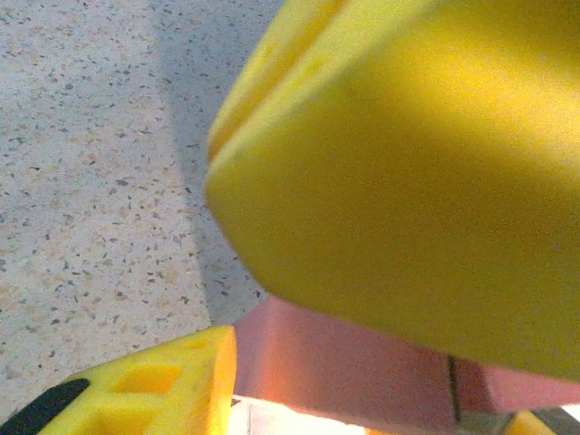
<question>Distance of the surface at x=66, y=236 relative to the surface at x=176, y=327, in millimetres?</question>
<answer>58 millimetres</answer>
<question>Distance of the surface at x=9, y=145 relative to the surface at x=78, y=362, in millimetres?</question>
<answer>96 millimetres</answer>
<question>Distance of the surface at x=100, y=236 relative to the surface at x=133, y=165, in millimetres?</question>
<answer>38 millimetres</answer>
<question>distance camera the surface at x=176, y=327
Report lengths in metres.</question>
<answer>0.143 metres</answer>
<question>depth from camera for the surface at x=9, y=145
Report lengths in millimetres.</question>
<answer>149 millimetres</answer>
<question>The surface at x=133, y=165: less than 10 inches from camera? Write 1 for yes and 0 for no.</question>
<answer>1</answer>
